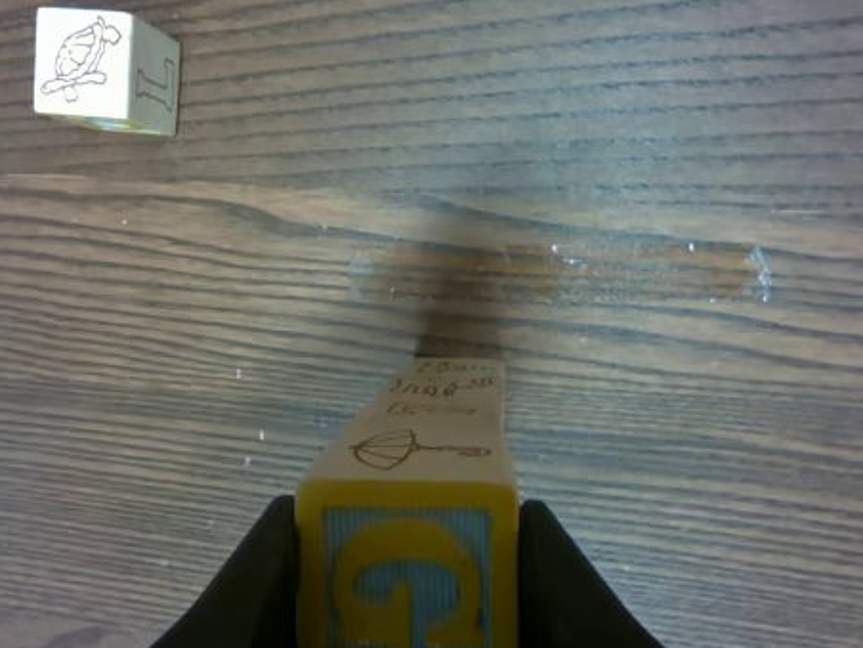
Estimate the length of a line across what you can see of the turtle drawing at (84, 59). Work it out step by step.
Actual size ~ 2.5 cm
Edge pixels: (66, 98), (104, 21)
Apparent size = sqrt((104 - 66)**2 + (98 - 21)**2) = 86 px
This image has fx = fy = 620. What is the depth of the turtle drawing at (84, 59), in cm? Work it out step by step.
Distance = focal length * actual size / apparent size = 620 * 2.5 / 86 = 18.0 cm
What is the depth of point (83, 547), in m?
0.225
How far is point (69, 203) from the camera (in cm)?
21.5
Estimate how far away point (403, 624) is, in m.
0.082
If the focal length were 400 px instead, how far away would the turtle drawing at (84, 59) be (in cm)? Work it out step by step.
Distance = focal length * actual size / apparent size = 400 * 2.5 / 86 = 11.6 cm
